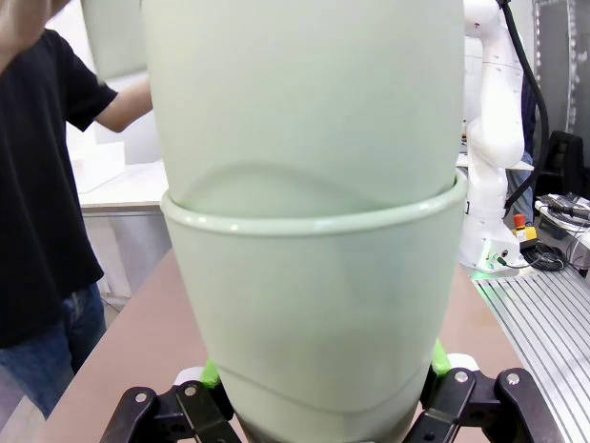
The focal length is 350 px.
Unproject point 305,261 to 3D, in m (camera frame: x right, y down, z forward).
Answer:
(0.002, 0.007, 0.061)

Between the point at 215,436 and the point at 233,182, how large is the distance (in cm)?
6.4

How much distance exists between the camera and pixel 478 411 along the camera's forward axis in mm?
81

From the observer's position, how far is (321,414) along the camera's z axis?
78 mm

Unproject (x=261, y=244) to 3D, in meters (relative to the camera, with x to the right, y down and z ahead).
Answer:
(-0.006, 0.004, 0.061)

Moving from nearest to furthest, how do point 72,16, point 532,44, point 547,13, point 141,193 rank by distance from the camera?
point 141,193 < point 72,16 < point 547,13 < point 532,44

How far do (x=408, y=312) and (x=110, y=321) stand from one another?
218.2cm

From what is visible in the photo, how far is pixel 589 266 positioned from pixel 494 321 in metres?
0.700

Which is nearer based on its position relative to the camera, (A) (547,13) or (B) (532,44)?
(A) (547,13)

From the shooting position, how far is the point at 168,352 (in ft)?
1.409

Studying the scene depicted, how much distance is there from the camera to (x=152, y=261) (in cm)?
236.5

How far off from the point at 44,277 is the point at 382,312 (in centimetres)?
64.2

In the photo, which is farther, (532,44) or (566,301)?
(532,44)

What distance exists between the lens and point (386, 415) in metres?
0.084

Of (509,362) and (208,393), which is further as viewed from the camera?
(509,362)

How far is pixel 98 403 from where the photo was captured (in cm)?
33.2

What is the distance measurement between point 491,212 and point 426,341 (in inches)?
34.36

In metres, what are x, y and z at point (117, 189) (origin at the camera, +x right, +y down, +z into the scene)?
(-0.697, -0.130, 1.237)

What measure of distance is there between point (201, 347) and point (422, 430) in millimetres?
423

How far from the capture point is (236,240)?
2.43 inches

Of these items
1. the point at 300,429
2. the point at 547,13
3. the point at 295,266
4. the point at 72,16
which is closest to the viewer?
the point at 295,266

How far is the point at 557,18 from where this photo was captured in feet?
8.515

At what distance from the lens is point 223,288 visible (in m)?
0.068
